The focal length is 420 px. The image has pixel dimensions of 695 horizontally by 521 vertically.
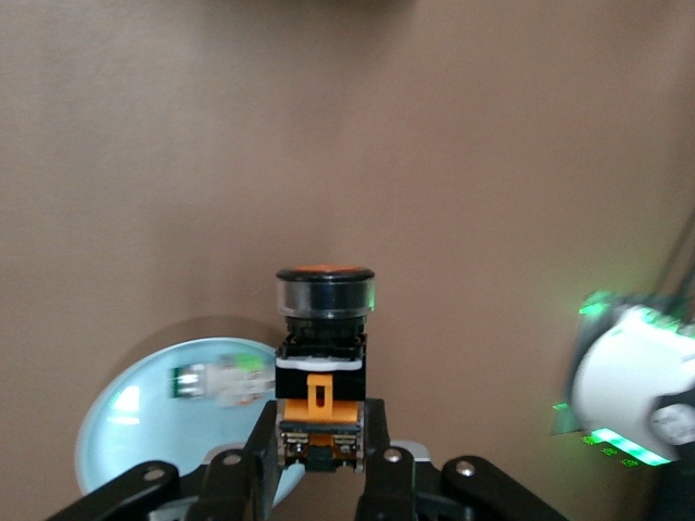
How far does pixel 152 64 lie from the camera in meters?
0.289

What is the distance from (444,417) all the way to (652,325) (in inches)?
12.29

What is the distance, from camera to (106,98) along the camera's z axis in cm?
28.3

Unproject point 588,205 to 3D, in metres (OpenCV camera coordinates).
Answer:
(0.268, -0.067, 0.473)

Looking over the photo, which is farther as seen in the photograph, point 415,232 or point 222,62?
point 415,232

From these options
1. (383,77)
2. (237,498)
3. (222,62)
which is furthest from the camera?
(383,77)

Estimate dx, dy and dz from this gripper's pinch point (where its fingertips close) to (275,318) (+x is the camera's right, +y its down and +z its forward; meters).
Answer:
(-0.055, -0.016, 0.198)

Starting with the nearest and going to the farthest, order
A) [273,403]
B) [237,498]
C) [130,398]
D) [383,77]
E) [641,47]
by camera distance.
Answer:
[237,498] → [273,403] → [130,398] → [383,77] → [641,47]

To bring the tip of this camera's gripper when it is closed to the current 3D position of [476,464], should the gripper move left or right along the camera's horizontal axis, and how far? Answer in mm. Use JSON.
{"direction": "right", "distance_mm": 43}

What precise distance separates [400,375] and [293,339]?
29.8cm

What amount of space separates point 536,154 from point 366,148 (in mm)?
191

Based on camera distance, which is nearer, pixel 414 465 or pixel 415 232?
pixel 414 465

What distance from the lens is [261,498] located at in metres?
0.123

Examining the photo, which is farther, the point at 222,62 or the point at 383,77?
the point at 383,77

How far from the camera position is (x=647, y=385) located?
1.529 ft

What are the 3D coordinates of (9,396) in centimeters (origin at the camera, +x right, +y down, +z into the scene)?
(-24.4, 9.4, 29.9)

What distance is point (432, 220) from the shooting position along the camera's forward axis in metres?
0.400

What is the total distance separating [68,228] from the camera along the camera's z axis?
290 millimetres

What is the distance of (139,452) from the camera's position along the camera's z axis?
34.0 cm

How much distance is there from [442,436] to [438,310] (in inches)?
5.89

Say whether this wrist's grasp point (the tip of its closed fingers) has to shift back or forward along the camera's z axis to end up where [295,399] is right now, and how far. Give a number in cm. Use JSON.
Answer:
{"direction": "back", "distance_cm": 2.3}

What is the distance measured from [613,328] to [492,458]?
8.92 inches

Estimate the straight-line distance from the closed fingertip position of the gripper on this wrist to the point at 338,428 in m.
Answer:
0.028

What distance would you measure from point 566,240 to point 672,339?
0.183m

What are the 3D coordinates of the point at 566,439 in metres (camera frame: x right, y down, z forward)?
(0.283, 0.229, 0.549)

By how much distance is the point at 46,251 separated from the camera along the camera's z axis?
0.946 ft

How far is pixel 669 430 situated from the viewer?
0.433 m
